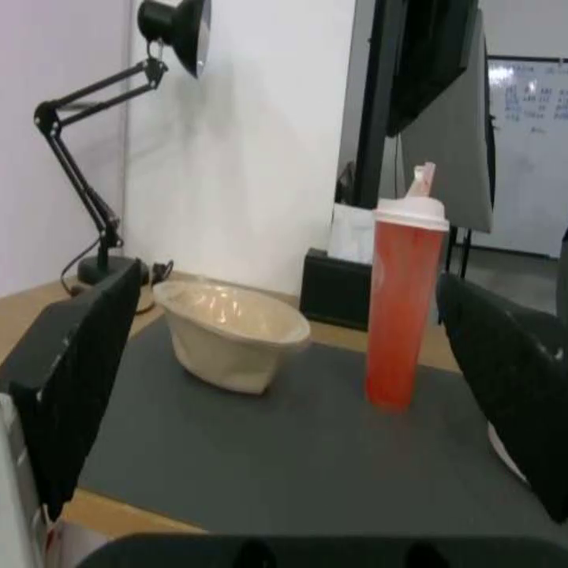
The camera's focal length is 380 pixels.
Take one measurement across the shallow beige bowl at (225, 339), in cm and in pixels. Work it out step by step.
Physical size ≈ 13.1 cm
Edges: (215, 385), (237, 288)
Size in the image = √((237 − 215)² + (385 − 288)²) = 99 px
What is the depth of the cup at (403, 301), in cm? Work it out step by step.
Physical size ≈ 6.6 cm
Edges: (370, 300), (429, 303)
Size in the image = √((429 − 370)² + (303 − 300)²) = 59 px
Depth = focal length × physical size / size in the image = 380 × 6.6 / 59 = 42.5 cm
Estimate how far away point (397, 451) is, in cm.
38.7
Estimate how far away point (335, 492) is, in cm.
32.6
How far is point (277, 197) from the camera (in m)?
0.903
